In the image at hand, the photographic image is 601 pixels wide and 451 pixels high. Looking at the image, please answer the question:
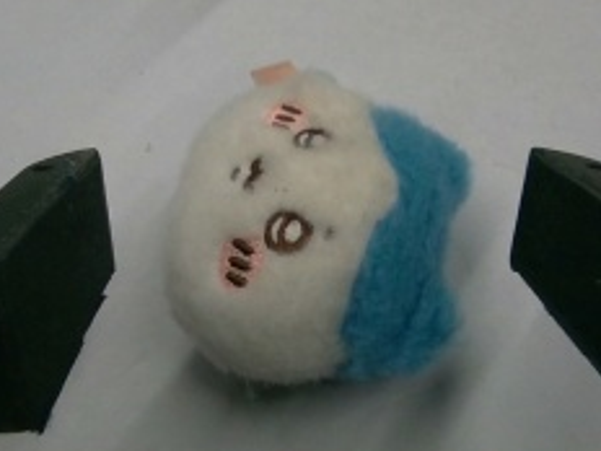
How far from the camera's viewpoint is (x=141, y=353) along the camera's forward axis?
118 millimetres

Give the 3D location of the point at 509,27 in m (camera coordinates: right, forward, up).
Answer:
(0.060, 0.161, 0.057)

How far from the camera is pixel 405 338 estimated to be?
10.0cm

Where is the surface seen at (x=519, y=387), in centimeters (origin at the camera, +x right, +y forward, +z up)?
(4.3, 11.3, -3.2)

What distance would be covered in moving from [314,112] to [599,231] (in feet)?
0.17

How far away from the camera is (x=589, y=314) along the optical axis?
0.09 meters

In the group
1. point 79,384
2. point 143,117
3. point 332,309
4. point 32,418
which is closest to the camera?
point 32,418

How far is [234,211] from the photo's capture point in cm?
9.8

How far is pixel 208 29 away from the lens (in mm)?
165

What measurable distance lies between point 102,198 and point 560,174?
0.08 metres

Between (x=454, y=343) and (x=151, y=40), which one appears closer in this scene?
(x=454, y=343)

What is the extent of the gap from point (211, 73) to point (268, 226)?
3.01 inches

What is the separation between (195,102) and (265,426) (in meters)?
0.09

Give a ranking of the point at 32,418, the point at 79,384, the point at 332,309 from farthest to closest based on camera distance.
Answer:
the point at 79,384 > the point at 332,309 > the point at 32,418

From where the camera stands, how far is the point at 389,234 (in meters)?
0.10

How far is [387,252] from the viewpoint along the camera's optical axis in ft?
0.31

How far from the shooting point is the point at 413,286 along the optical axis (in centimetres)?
9.7

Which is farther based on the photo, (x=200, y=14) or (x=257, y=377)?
(x=200, y=14)

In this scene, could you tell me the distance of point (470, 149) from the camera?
0.462ft

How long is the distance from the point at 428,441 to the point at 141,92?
11.4cm

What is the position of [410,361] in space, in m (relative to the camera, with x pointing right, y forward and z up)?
(0.020, 0.103, -0.025)

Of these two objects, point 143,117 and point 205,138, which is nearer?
point 205,138

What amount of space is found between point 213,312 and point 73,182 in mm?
31
